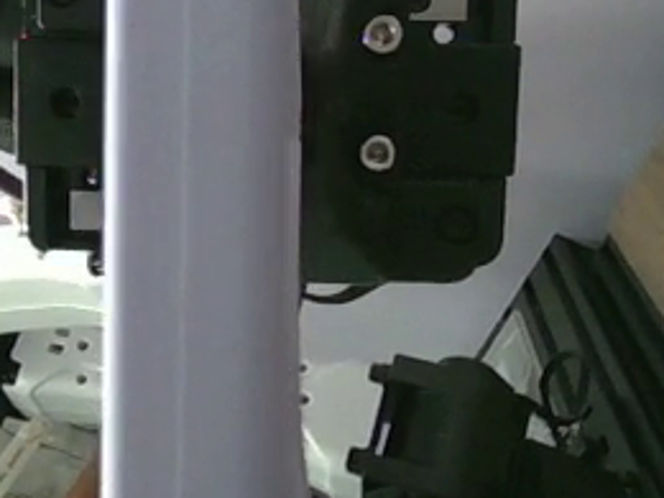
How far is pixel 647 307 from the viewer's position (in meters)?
0.629

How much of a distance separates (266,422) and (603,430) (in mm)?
558

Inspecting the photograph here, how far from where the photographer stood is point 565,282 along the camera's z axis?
74.5 cm

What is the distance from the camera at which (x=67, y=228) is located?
218 mm

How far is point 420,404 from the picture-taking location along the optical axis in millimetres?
498

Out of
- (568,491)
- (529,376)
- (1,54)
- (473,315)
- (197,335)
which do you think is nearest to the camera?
(197,335)

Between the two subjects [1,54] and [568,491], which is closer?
[1,54]

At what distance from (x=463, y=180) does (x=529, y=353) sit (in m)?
0.576

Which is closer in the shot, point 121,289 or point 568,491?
point 121,289

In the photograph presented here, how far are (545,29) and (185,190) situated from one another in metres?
0.706

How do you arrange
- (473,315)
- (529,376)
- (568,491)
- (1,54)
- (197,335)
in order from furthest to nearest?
1. (473,315)
2. (529,376)
3. (568,491)
4. (1,54)
5. (197,335)

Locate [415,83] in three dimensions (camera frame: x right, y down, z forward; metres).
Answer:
(0.015, -0.031, 0.189)

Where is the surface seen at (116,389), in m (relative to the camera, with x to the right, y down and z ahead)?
(-0.015, 0.010, 0.068)

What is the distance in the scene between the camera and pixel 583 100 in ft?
2.491

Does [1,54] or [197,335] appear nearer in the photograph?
[197,335]

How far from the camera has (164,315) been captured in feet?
0.220

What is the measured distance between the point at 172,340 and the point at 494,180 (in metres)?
0.142

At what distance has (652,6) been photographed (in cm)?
73.0

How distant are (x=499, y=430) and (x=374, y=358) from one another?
1.200 feet

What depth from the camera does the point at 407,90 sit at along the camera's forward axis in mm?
187

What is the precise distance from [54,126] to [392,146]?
0.255ft

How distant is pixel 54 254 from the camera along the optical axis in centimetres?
40.4

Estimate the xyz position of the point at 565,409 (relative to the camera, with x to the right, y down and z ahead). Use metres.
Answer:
(0.145, 0.102, 0.650)
